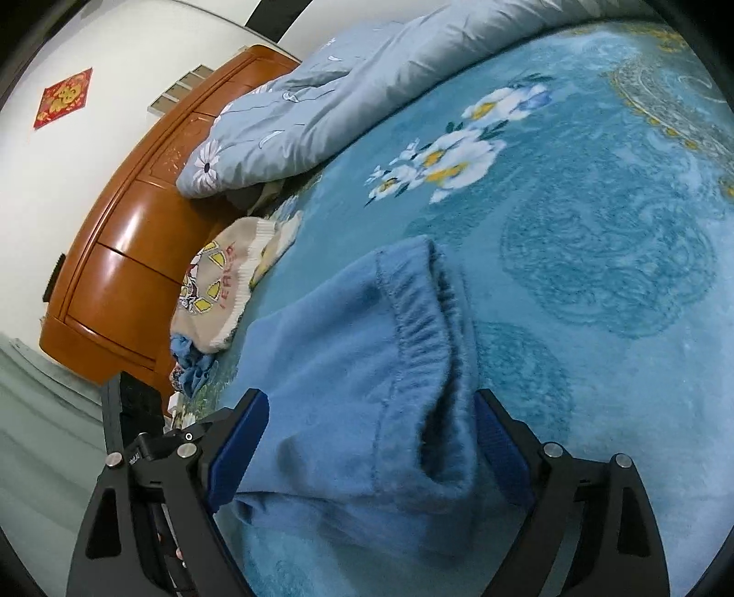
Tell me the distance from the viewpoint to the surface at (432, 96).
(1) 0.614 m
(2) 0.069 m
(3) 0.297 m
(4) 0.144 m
3

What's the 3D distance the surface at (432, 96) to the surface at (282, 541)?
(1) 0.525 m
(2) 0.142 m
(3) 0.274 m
1

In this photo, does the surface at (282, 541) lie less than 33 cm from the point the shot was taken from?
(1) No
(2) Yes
2

